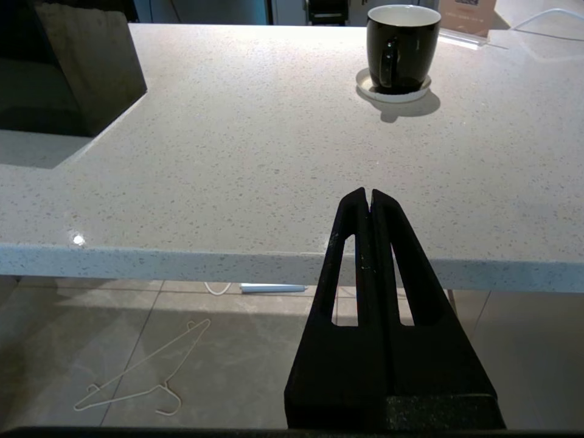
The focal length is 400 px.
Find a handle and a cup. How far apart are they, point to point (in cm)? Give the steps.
Handle: at (389, 52), depth ≈ 47.7 cm
Cup: at (403, 25), depth ≈ 48.7 cm
Gap across the image ≈ 4.3 cm
Depth gap = 48.7 - 47.7 = 1.0 cm
Total distance = sqrt(gap across the image^2 + depth gap^2) = sqrt(4.3^2 + 1.0^2) = 4.4 cm
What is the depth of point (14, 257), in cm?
33.4
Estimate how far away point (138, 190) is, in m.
0.384
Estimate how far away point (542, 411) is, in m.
0.725
